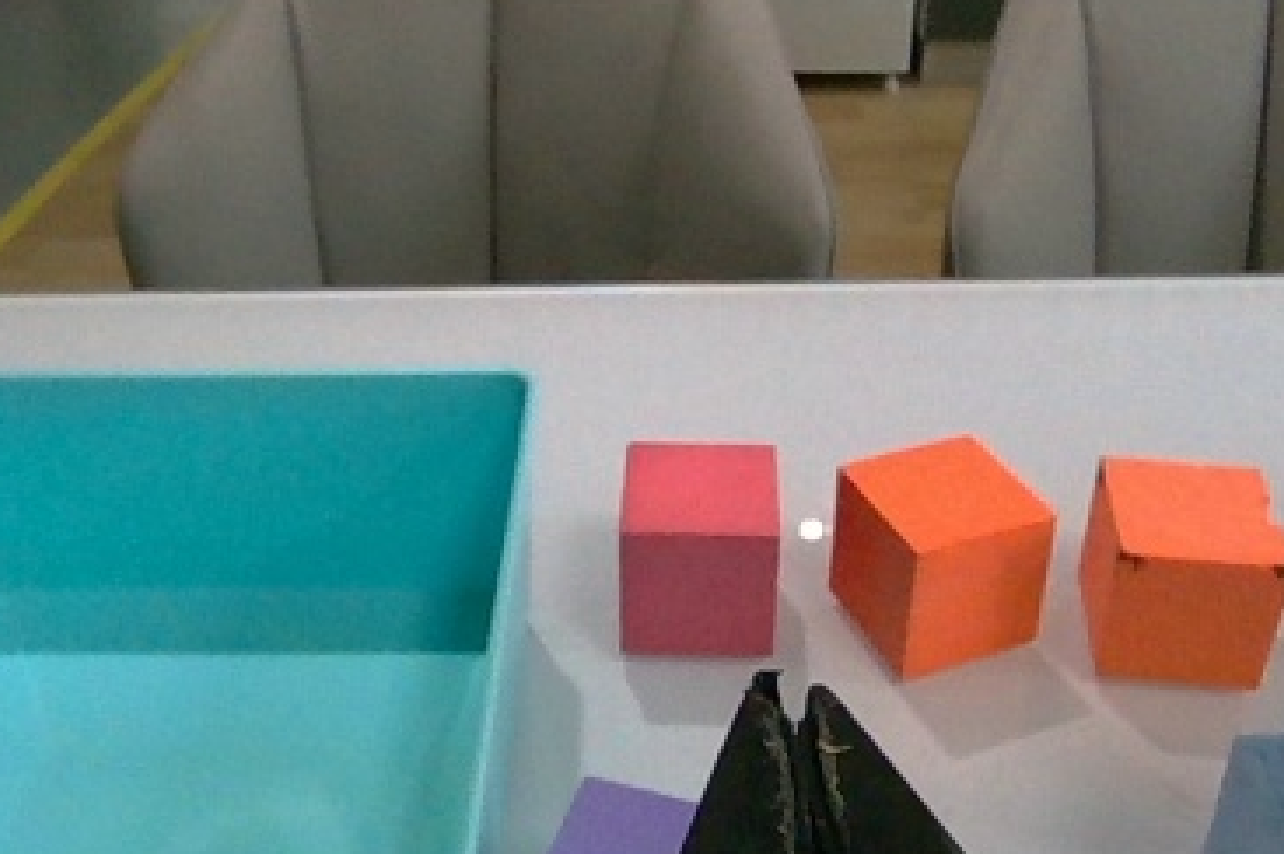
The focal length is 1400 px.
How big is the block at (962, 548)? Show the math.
True span ~ 9.0 cm
Edges: (830, 582), (1054, 526)
Apparent span = sqrt((1054 - 830)**2 + (582 - 526)**2) = 231 px
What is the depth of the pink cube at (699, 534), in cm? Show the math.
True span ~ 8.0 cm
Edges: (699, 442), (699, 652)
Apparent span = 652 - 442 = 210 px
Distance = focal length * true span / apparent span = 1400 * 8.0 / 210 = 53.3 cm
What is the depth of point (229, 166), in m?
0.95
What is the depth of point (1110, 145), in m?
0.96
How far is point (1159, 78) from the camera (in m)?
0.95
